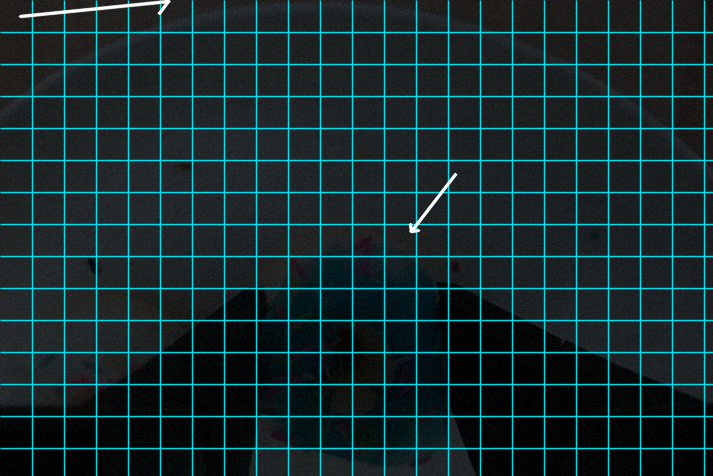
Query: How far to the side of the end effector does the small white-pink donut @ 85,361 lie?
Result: Left by 5.3 cm
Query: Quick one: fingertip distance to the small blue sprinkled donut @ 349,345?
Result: 1.8 cm
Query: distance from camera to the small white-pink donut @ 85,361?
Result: 9.5 cm
